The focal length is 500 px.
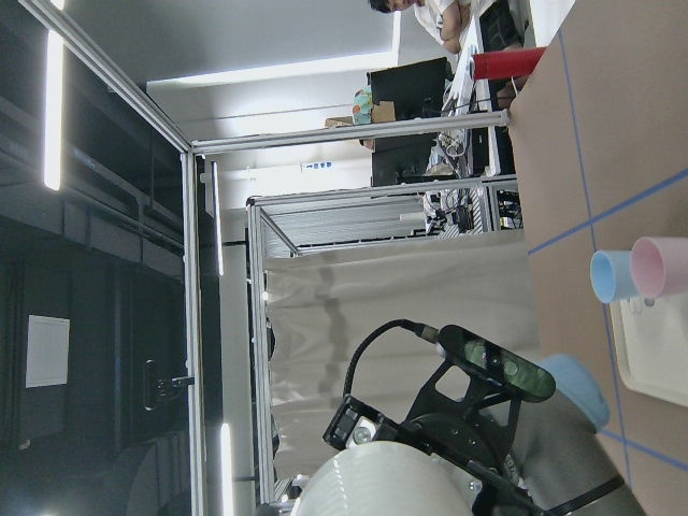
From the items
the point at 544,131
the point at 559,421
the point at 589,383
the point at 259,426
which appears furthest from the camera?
the point at 259,426

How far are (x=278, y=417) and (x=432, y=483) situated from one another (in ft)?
5.645

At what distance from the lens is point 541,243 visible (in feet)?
4.015

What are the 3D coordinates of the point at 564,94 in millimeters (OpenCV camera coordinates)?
(446, -330, 1009)

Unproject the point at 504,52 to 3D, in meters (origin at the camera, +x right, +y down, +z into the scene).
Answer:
(0.399, -0.512, 1.243)

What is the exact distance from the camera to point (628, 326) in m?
0.833

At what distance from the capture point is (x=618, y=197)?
2.729 ft

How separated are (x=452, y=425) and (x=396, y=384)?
1519 millimetres

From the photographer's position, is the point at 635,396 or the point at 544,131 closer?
the point at 635,396

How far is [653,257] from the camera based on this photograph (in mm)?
634

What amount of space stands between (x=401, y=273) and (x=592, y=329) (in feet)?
3.216

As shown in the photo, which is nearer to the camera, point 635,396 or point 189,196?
point 635,396

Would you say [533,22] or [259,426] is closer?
[533,22]

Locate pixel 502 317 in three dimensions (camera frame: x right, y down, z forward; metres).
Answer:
(0.591, 0.230, 1.869)

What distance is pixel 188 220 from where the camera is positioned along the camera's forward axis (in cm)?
136.9

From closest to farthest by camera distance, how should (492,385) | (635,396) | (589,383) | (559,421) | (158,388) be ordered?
(492,385) < (559,421) < (589,383) < (635,396) < (158,388)

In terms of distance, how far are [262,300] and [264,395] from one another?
35.7 centimetres

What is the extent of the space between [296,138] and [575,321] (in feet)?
2.826

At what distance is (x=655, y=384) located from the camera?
2.515ft

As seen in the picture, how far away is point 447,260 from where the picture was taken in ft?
6.260

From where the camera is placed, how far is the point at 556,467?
16.54 inches

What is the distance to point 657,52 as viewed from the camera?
68.8 cm

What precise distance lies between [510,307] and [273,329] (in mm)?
903
